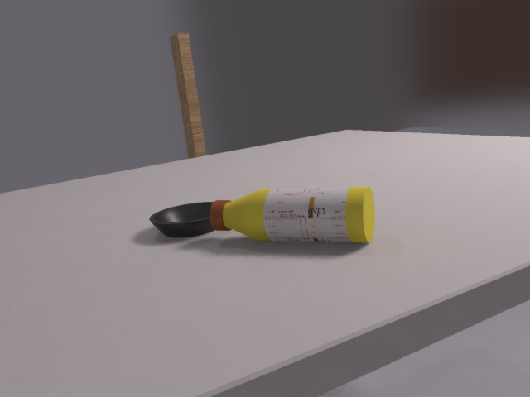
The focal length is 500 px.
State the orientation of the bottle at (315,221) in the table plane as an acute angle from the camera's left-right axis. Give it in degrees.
23
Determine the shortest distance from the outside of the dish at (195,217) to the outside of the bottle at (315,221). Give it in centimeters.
1.1
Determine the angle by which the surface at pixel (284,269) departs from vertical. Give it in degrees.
90
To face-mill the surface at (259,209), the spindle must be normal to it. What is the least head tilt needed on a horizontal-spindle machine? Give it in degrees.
28
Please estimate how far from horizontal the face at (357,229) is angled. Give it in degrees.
75
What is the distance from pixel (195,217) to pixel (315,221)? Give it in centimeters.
19.2
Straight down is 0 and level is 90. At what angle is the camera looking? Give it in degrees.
77
